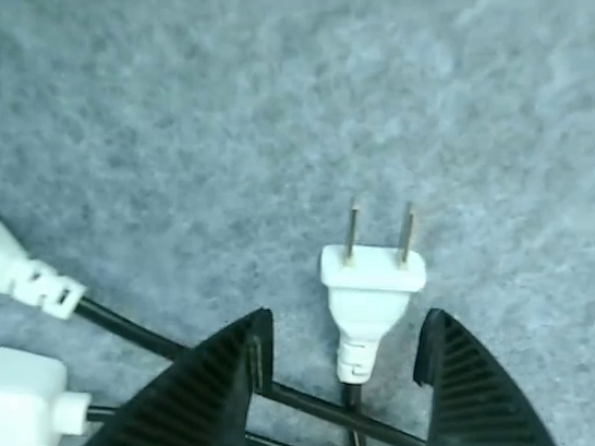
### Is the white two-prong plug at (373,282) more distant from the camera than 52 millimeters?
yep

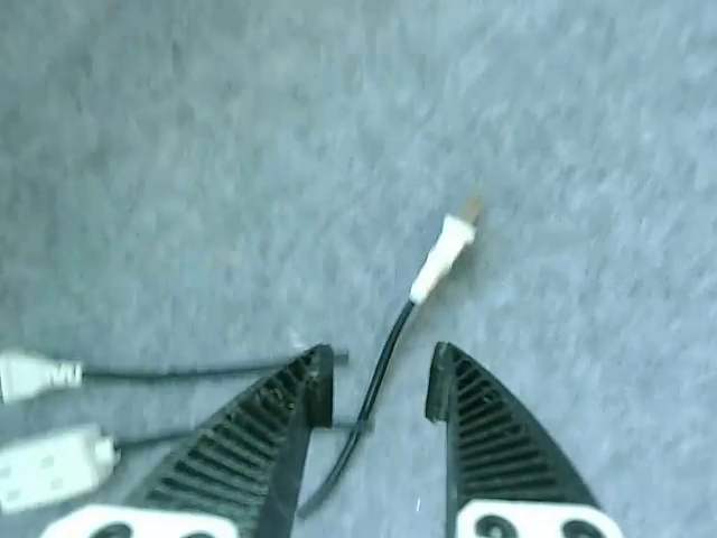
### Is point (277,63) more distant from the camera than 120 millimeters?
yep

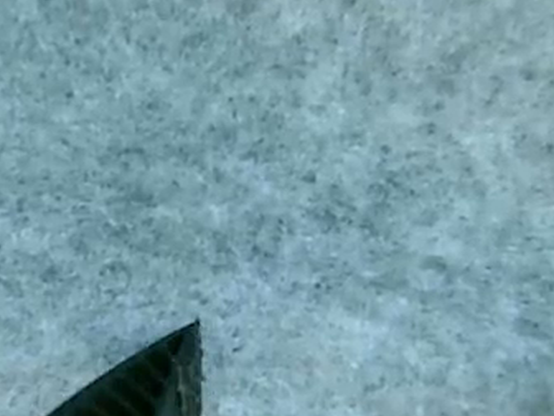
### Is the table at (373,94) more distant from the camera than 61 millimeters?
yep

